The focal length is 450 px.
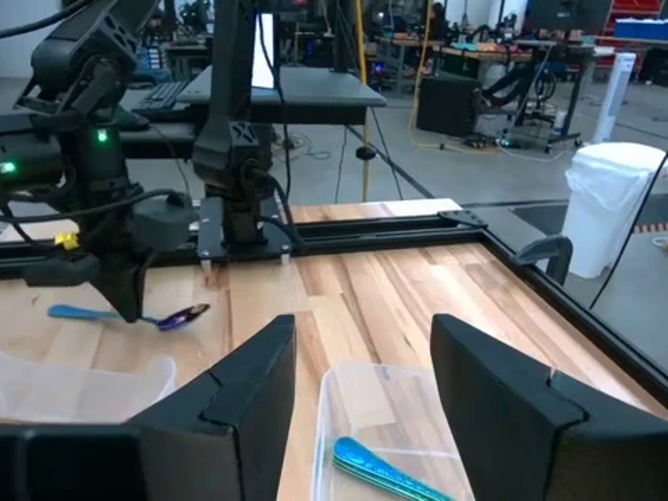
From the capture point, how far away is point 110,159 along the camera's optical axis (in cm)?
41.3

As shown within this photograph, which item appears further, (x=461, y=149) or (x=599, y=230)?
(x=461, y=149)

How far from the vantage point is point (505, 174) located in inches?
153.05

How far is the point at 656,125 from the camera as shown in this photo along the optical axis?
16.767 ft

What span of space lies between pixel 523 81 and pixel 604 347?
16.365ft

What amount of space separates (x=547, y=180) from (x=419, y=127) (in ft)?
5.995

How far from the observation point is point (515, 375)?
0.243 feet

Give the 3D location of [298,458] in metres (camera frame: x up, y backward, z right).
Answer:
(-0.172, -0.369, -0.029)

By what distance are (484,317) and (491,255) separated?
0.181 meters

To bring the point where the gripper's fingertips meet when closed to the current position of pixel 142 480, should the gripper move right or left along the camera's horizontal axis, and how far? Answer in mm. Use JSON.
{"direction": "left", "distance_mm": 25}

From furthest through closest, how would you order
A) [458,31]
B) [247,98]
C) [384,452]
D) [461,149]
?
[458,31]
[461,149]
[247,98]
[384,452]

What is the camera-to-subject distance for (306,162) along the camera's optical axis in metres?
3.777

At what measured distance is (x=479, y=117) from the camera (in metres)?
5.087

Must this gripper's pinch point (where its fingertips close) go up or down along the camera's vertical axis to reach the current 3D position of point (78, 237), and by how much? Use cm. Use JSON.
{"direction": "up", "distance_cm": 3.2}

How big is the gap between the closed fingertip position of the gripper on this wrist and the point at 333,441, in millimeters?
312

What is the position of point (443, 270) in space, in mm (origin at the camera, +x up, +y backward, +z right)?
(-30, -660, 160)

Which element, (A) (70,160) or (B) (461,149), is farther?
(B) (461,149)

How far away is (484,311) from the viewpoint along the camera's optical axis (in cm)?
57.5

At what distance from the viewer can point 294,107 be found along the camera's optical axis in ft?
3.452

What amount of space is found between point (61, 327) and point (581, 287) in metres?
2.458

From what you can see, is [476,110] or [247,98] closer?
[247,98]

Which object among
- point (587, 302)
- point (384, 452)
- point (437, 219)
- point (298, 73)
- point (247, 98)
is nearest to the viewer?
point (384, 452)

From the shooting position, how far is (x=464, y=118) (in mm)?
4789

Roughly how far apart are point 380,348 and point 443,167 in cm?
367.5

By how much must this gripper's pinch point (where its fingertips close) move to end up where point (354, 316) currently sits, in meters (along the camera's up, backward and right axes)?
(-0.062, -0.440, 0.015)

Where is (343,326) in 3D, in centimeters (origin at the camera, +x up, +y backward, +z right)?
(-9.0, -53.1, 1.1)

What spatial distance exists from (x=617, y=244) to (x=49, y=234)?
2.552 metres
